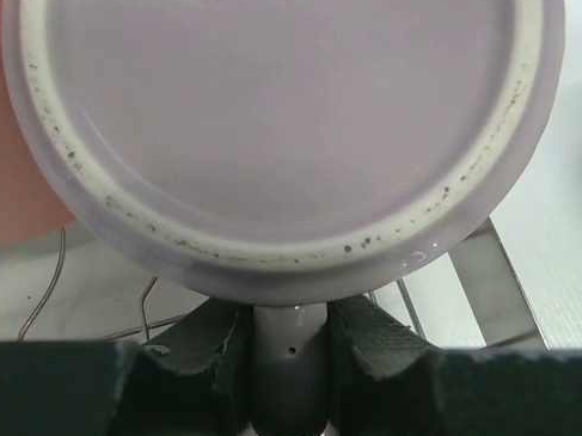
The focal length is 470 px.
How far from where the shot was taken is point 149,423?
43 mm

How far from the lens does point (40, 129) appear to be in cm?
8.1

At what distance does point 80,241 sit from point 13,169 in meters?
0.094

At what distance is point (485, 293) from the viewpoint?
0.510ft

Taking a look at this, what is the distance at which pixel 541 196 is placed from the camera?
9.41 inches

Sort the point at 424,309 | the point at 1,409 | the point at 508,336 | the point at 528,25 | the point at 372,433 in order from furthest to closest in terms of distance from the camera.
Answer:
the point at 424,309
the point at 508,336
the point at 528,25
the point at 372,433
the point at 1,409

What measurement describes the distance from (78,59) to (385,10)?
0.057 metres

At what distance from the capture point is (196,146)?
83 mm

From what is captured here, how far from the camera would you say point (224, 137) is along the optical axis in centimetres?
8.3

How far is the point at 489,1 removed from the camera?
0.081 meters

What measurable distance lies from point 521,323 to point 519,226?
98mm

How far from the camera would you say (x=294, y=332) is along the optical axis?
0.096 meters

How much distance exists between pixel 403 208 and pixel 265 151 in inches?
1.01

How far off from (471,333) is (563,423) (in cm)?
19.4

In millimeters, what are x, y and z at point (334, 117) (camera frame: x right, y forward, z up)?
(8, 82, 18)

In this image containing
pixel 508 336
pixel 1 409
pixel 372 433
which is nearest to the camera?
pixel 1 409

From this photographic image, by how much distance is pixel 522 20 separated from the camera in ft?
0.261

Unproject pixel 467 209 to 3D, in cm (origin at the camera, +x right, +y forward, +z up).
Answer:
(3.0, 8.0, 0.1)

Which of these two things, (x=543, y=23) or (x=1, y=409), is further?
(x=543, y=23)

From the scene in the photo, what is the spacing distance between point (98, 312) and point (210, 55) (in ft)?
0.472

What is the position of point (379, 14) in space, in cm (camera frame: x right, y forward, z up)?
(1.6, 8.3, 3.7)

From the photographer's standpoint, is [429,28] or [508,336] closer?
[429,28]

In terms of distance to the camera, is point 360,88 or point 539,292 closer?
point 360,88
